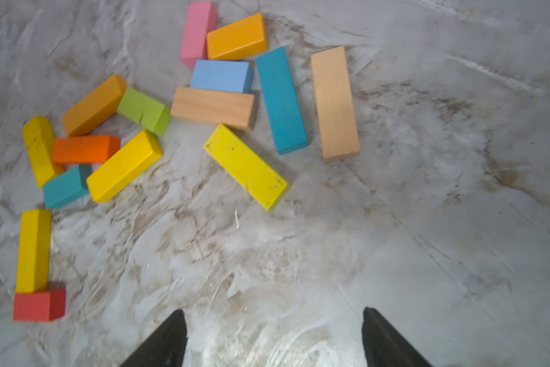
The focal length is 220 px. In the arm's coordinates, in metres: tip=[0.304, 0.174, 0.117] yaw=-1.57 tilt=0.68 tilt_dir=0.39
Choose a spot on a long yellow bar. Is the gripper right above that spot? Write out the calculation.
Long yellow bar: pixel (33, 249)
Where the gripper would land: (311, 277)
Offset right in the image ≈ -0.324 m
Offset up in the image ≈ 0.012 m
Image right, in the arm's axes = (cos(yaw), sin(yaw)) = (cos(-1.57), sin(-1.57)) = (0.001, -1.000)
Image up, in the arm's axes = (-sin(yaw), cos(yaw)) = (1.000, 0.001)
Move = offset right × image right + offset up × image up = -0.324 × (0.001, -1.000) + 0.012 × (1.000, 0.001) = (0.012, 0.324) m
New position = tip + move = (0.304, 0.174) + (0.012, 0.324) = (0.316, 0.498) m
Length of the move = √(0.012² + 0.324²) = 0.324 m
Lined up (within 0.02 m)? 0.324 ≥ 0.02, so no
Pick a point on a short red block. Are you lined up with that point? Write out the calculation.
Short red block: pixel (38, 305)
Where the gripper would land: (311, 277)
Offset right in the image ≈ -0.302 m
Offset up in the image ≈ -0.044 m
Image right, in the arm's axes = (cos(yaw), sin(yaw)) = (cos(-1.57), sin(-1.57)) = (0.001, -1.000)
Image up, in the arm's axes = (-sin(yaw), cos(yaw)) = (1.000, 0.001)
Move = offset right × image right + offset up × image up = -0.302 × (0.001, -1.000) + (-0.044) × (1.000, 0.001) = (-0.044, 0.302) m
New position = tip + move = (0.304, 0.174) + (-0.044, 0.302) = (0.260, 0.476) m
Length of the move = √((-0.044)² + 0.302²) = 0.305 m
Lined up (within 0.02 m)? 0.305 ≥ 0.02, so no
